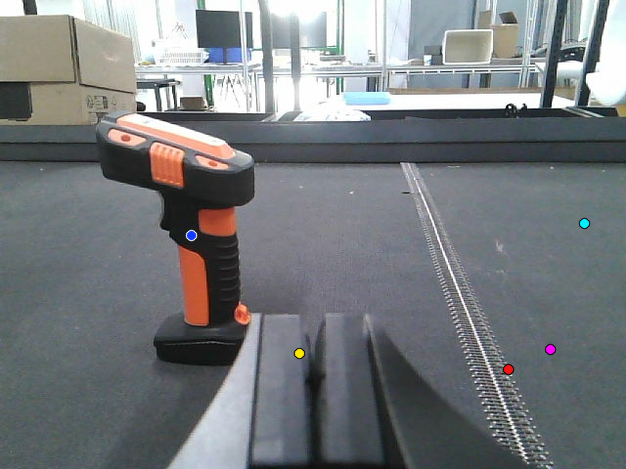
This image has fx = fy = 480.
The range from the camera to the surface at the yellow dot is 0.10 meters.
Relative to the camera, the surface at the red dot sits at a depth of 0.37 meters.
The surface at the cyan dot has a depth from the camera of 0.64 meters.
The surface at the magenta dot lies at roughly 0.39 meters from the camera.
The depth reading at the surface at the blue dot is 0.35 meters.
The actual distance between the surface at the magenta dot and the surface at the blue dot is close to 0.29 meters.
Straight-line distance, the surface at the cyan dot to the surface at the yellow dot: 0.65 meters.
